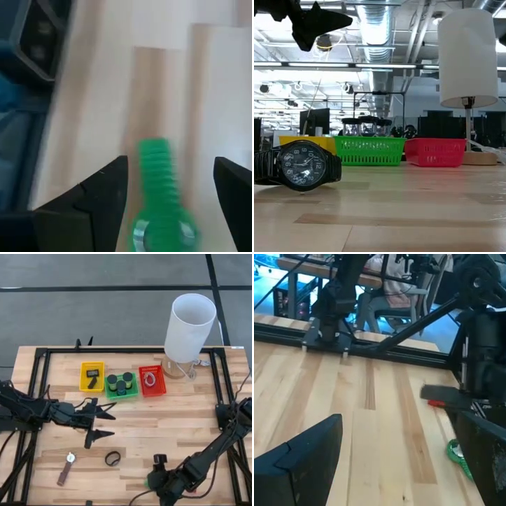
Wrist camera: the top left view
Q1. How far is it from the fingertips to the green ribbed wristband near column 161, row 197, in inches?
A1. 1.4 in

